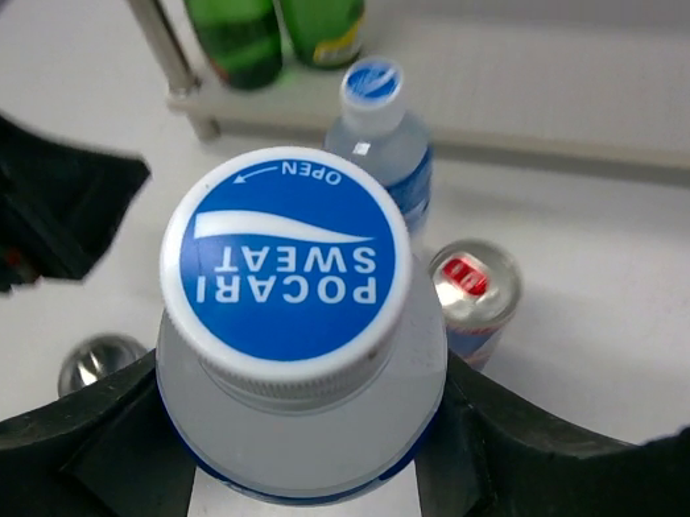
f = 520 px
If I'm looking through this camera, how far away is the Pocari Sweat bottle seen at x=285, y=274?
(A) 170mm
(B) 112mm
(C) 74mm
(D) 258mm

C

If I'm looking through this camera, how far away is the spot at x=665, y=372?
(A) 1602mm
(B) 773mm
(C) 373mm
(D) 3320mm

C

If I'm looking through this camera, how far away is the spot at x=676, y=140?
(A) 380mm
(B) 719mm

A

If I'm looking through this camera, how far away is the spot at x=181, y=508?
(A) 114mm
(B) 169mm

A

